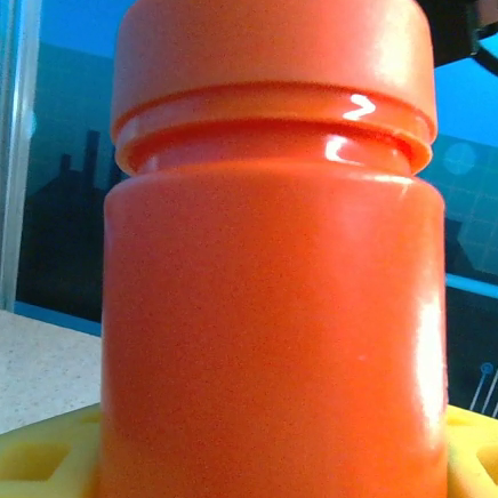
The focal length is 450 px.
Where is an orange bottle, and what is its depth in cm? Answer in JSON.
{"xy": [271, 328], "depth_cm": 4.8}
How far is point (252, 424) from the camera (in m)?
0.05
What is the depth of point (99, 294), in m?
0.73
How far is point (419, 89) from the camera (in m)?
0.06
